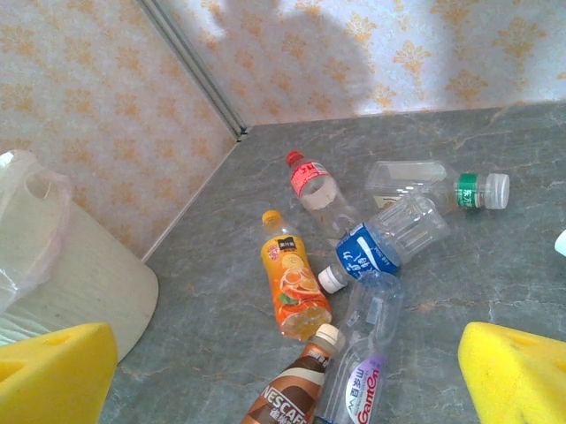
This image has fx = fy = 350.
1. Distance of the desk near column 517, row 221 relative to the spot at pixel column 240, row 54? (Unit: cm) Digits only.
60.7
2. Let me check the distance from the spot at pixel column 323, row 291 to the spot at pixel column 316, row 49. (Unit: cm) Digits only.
43.5
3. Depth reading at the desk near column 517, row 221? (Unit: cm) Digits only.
38.8
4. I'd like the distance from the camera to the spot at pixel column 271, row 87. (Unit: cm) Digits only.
76.7
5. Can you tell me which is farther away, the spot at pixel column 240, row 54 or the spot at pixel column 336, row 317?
spot at pixel column 240, row 54
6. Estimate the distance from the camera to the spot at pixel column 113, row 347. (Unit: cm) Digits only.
9.4
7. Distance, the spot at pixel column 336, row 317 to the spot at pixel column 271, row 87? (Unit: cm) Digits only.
54.0
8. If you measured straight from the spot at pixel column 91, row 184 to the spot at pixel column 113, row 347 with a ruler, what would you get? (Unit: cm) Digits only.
70.4
